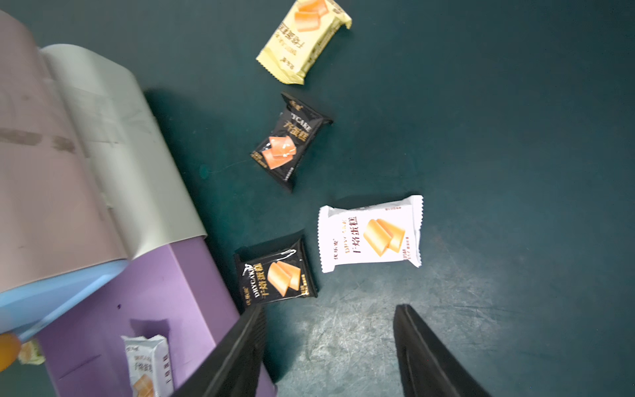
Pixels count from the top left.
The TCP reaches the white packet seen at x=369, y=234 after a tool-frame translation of 3.8 cm to the right, 2.4 cm down and 9.6 cm forward.
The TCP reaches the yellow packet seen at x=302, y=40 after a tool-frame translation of 2.2 cm to the left, 11.6 cm up and 17.5 cm forward.
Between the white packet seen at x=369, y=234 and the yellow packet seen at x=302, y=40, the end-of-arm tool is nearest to the white packet.
